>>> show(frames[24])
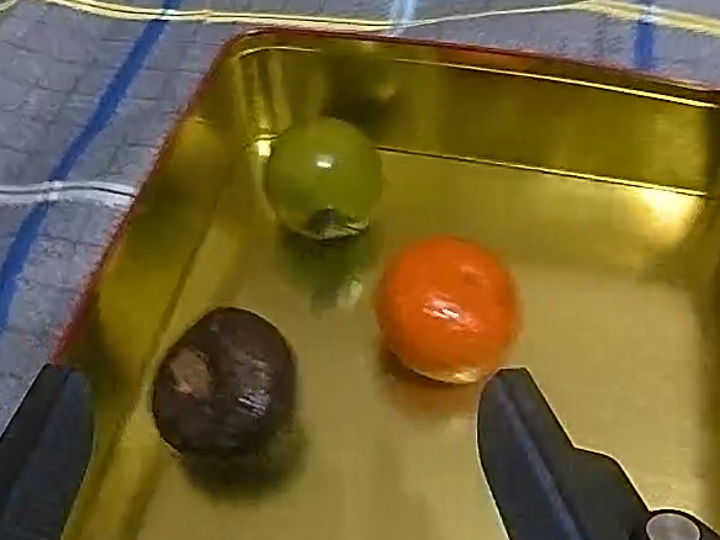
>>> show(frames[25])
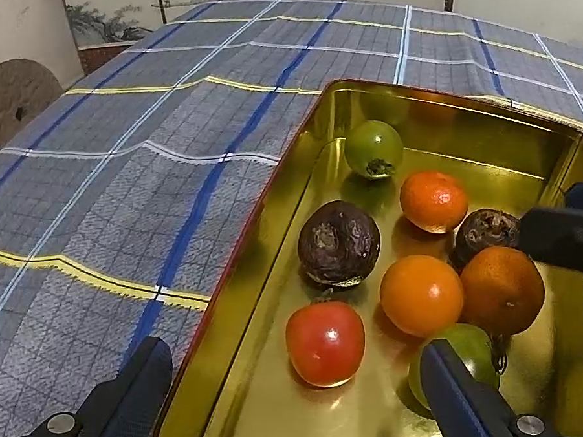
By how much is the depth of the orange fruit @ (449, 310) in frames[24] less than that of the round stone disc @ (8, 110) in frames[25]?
96.5 cm
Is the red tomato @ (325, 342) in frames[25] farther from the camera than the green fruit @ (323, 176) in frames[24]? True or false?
False
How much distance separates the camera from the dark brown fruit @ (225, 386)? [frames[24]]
Roughly 17.4 cm
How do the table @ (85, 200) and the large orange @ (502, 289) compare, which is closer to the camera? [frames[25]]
The large orange
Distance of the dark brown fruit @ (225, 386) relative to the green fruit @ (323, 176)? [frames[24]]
Roughly 6.9 cm
